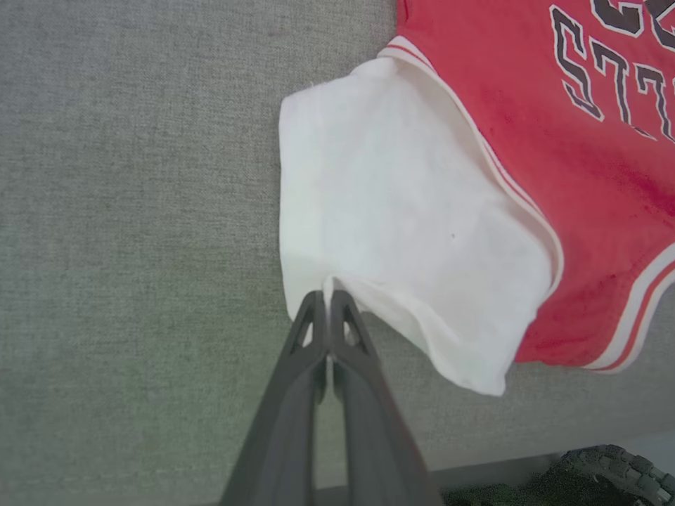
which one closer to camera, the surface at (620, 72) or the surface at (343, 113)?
The surface at (343, 113)
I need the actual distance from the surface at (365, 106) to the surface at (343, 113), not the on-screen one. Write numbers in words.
One centimetre
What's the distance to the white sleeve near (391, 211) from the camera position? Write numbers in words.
Thirteen centimetres
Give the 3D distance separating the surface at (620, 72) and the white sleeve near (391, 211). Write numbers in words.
Seventeen centimetres
